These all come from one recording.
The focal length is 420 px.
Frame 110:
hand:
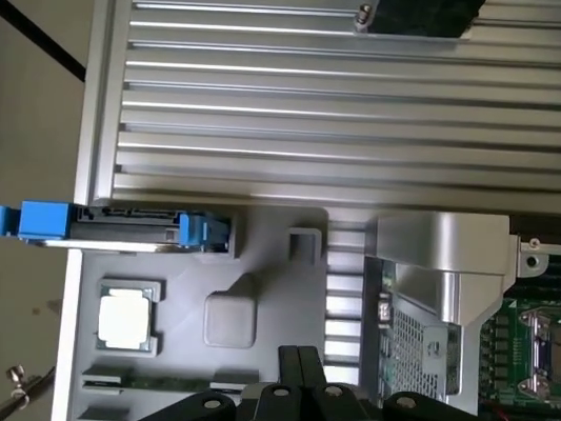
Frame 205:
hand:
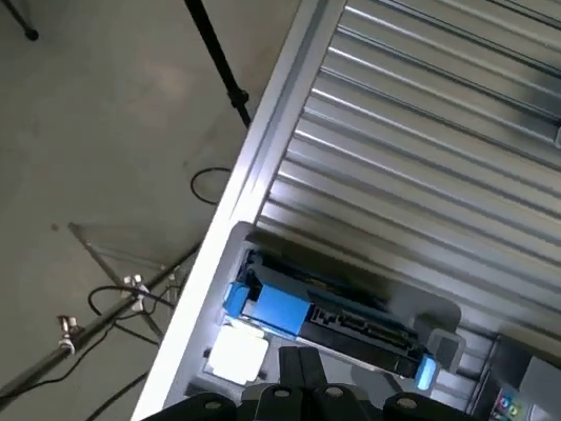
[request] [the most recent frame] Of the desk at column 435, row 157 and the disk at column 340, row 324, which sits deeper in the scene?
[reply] the desk
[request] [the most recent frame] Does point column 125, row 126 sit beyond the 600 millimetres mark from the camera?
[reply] yes
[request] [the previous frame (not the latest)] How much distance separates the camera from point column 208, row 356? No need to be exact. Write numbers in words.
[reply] three hundred sixty-three millimetres
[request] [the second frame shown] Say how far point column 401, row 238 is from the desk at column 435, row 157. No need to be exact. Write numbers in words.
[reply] seventy-eight millimetres
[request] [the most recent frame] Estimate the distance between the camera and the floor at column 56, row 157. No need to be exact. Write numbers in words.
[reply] one thousand one hundred ninety-one millimetres
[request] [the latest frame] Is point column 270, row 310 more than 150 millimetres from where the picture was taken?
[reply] yes
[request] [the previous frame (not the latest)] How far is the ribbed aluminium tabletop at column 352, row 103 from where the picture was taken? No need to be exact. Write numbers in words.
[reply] three hundred eighty-five millimetres
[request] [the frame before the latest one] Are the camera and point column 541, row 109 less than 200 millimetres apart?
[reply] no
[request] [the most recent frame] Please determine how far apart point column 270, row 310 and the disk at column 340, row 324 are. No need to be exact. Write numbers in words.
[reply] thirty-seven millimetres
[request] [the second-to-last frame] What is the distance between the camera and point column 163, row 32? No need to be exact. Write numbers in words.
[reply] three hundred ninety millimetres
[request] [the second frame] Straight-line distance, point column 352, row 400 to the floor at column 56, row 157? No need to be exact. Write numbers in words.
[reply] one thousand two hundred ninety-six millimetres
